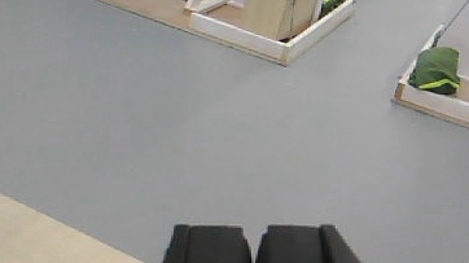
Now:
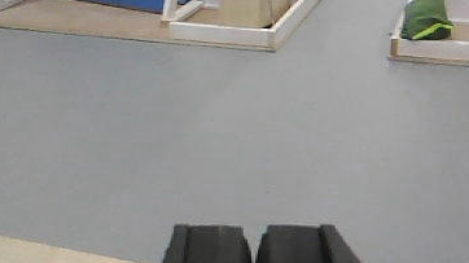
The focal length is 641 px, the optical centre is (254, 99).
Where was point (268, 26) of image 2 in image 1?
[285, 40]
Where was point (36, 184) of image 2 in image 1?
[32, 145]
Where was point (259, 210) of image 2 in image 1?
[235, 221]
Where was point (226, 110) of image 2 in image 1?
[225, 114]
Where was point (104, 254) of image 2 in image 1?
[81, 230]
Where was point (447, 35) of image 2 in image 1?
[452, 92]
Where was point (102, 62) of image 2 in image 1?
[119, 36]
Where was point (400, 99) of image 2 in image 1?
[393, 142]
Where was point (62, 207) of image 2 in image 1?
[52, 174]
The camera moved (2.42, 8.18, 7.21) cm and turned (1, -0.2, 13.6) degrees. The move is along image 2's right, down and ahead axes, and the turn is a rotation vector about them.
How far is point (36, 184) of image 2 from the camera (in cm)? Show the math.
In image 1: (32, 145)
Lens distortion: small
Without the rotation = (32, 145) rotated by (-1, 0.2, -13.6) degrees = (52, 207)
Parallax in y = 207 − 184 = 23 px
Pixels from centre = 207 − 99 = 108 px
Depth = (focal length × move down − pixels from centre × move ahead) / parallax = (641 × 8.18 − 108 × 7.21) / 23 = (5243.38 − 778.68) / 23 = 4464.7 / 23 = 194.1 cm
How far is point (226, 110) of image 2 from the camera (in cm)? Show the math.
In image 1: (225, 114)
Lens distortion: small
Without the rotation = (225, 114) rotated by (-1, 0.2, -13.6) degrees = (233, 131)
Parallax in y = 131 − 110 = 21 px
Pixels from centre = 131 − 99 = 32 px
Depth = (focal length × move down − pixels from centre × move ahead) / parallax = (641 × 8.18 − 32 × 7.21) / 21 = (5243.38 − 230.72) / 21 = 5012.66 / 21 = 238.7 cm
